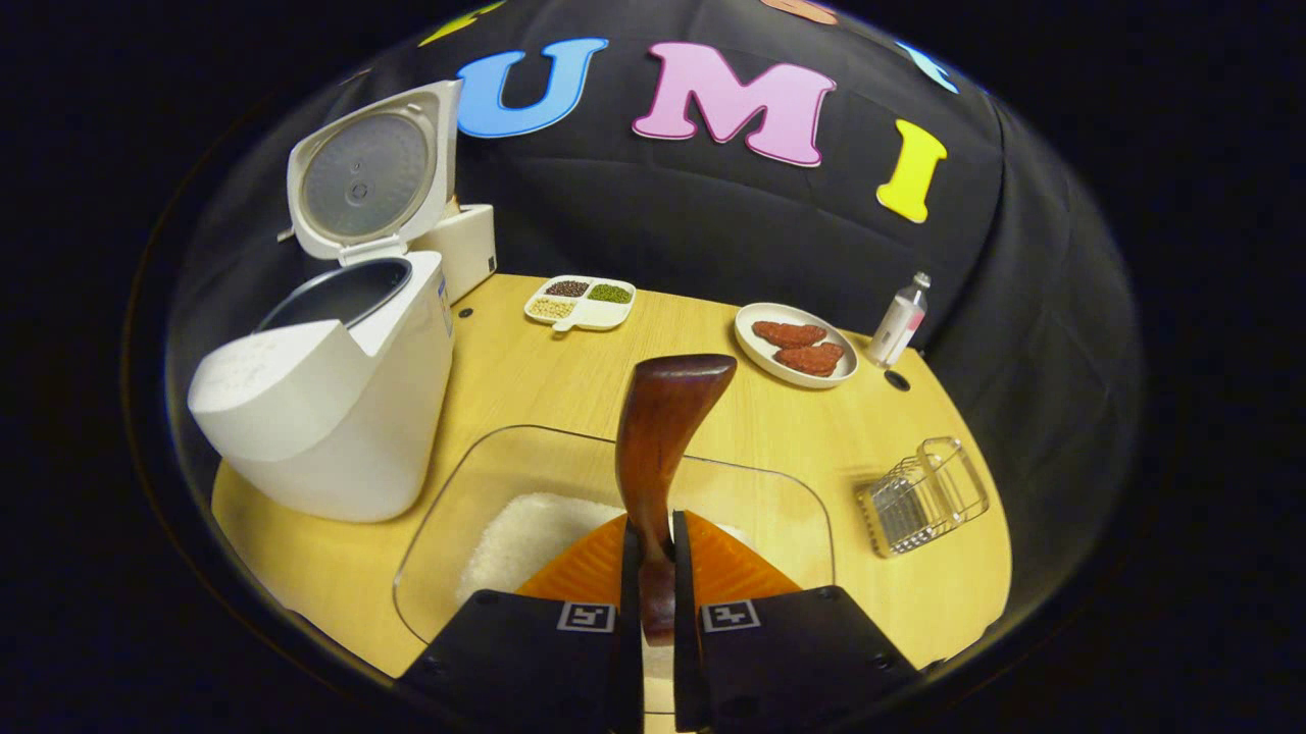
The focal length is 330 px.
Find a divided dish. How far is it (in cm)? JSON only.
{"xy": [579, 303], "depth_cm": 47.0}
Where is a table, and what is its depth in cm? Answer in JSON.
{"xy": [531, 377], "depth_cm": 35.0}
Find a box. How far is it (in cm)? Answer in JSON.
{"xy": [464, 250], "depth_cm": 42.4}
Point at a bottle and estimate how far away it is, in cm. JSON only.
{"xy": [898, 322], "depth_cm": 40.7}
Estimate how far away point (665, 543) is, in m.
0.112
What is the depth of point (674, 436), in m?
0.090
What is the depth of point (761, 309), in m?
0.508
